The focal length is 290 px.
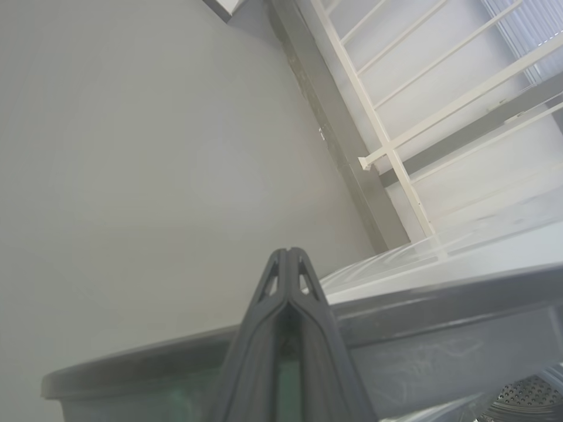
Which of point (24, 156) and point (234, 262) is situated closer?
point (24, 156)

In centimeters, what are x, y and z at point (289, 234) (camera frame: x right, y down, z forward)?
(2.6, 7.6, 90.1)

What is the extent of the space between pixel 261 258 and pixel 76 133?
0.514 metres

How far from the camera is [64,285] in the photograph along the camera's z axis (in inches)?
20.39

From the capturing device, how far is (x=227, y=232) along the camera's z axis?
76.4 cm

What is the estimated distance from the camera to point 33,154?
1.827 feet

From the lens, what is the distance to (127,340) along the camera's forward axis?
54.6 centimetres

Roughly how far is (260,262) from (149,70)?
0.613 metres

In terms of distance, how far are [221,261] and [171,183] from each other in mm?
229

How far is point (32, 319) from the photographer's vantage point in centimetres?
47.6

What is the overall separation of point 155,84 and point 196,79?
0.145 meters

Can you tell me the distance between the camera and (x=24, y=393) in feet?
1.428

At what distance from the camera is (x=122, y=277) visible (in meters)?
0.578

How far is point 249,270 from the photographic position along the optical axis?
0.762m

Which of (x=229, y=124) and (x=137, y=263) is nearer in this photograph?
(x=137, y=263)

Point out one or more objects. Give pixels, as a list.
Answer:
- white railing [494, 84]

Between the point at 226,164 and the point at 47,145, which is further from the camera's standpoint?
the point at 226,164

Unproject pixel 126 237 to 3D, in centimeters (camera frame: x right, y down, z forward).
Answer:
(-31.9, 5.6, 60.9)
